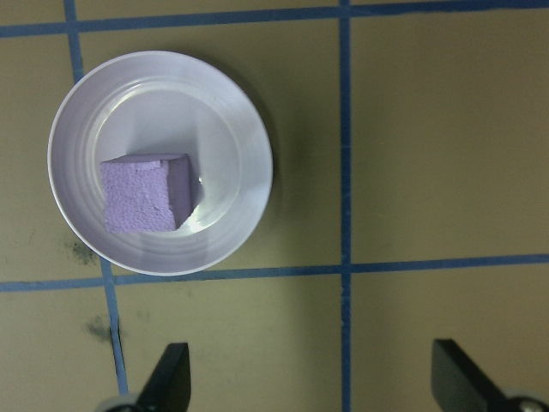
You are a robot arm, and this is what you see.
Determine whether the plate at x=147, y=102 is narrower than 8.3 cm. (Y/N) N.
